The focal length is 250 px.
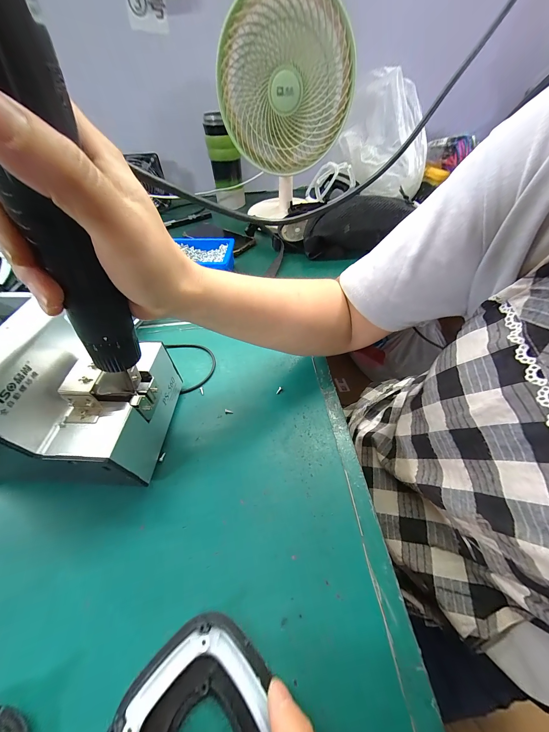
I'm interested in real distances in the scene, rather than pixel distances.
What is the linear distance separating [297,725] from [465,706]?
35.5 centimetres

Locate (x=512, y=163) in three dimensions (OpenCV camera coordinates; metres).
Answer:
(0.158, -0.134, 0.165)

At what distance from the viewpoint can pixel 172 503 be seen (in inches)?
9.43

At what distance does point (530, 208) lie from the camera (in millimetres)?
162

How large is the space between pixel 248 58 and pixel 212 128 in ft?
0.765

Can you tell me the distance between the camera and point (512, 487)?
196mm

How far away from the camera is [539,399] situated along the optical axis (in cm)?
17.5

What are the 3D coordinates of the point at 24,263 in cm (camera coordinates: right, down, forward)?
(-12.3, -5.1, 12.4)

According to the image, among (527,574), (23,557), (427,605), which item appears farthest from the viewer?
(427,605)

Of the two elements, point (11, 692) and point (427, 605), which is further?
point (427, 605)

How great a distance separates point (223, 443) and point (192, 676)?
0.163 metres

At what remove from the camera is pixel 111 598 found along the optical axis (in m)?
0.200

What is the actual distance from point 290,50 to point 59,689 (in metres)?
0.828

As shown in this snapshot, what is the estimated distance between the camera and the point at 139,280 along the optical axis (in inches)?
5.25

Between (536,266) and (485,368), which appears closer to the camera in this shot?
(536,266)

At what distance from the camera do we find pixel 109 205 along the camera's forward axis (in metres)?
0.103

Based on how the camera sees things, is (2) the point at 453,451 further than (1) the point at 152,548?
Yes

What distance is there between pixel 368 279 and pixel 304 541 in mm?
252

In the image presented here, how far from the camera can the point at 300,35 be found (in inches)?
16.29

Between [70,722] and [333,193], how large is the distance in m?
0.875

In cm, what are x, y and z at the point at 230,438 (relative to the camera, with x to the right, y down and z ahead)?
(-4.8, 8.1, 27.9)

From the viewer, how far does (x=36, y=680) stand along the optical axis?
0.173 meters

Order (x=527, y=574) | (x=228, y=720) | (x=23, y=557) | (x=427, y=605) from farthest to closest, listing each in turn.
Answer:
(x=427, y=605), (x=23, y=557), (x=527, y=574), (x=228, y=720)
